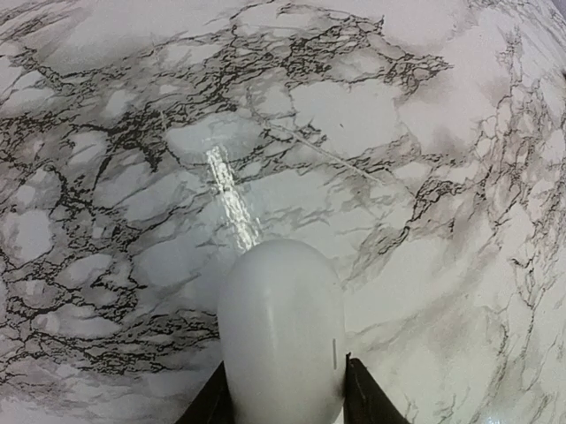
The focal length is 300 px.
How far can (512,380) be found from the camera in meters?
0.136

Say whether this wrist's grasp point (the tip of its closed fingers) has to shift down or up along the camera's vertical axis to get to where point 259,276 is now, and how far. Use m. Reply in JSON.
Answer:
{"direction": "up", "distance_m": 0.039}

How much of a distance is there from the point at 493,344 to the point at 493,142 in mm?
127

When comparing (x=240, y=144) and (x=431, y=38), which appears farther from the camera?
(x=431, y=38)

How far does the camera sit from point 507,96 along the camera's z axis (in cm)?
17.8

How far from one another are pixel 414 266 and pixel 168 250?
0.107 m

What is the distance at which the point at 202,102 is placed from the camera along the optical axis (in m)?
0.120

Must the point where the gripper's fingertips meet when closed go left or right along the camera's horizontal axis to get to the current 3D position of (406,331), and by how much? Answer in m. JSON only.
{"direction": "right", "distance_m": 0.053}

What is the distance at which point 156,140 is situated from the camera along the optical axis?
0.369ft

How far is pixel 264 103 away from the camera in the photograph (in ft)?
0.414

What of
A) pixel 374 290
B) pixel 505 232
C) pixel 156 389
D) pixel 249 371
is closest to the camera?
pixel 249 371

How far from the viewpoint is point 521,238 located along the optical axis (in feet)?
0.504

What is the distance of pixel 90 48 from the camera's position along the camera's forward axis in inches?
4.37

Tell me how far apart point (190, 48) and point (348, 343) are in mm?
153

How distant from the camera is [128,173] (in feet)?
0.353

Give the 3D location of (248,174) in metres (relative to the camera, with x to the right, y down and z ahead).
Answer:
(-0.016, -0.018, 0.119)

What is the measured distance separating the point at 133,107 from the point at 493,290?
0.681ft

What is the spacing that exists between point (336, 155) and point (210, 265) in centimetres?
7.1

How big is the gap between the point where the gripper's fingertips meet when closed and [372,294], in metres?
0.050

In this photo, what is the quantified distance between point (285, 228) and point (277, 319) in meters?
0.053

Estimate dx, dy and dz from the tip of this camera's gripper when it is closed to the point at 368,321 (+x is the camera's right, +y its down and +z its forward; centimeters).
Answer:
(3.3, -0.9, 2.7)

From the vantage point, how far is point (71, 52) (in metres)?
0.108

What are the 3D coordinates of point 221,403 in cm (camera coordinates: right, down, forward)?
(-1.7, 4.8, 6.6)

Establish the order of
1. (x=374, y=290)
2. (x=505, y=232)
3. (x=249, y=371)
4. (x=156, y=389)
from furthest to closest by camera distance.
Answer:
(x=505, y=232)
(x=374, y=290)
(x=156, y=389)
(x=249, y=371)

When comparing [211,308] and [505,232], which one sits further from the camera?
[505,232]

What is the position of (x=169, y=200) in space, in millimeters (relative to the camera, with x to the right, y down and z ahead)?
(-46, -7, 110)
